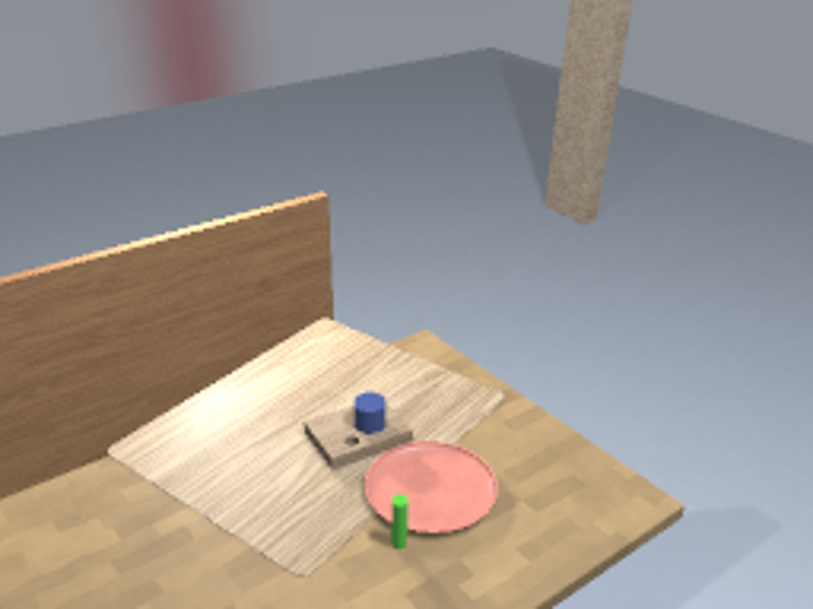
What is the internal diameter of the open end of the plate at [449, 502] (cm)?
17.6 centimetres.

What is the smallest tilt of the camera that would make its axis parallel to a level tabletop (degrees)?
30 deg.

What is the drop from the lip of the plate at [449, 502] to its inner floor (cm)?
1.1 centimetres.

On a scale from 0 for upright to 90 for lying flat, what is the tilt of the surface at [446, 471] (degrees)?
88 deg.

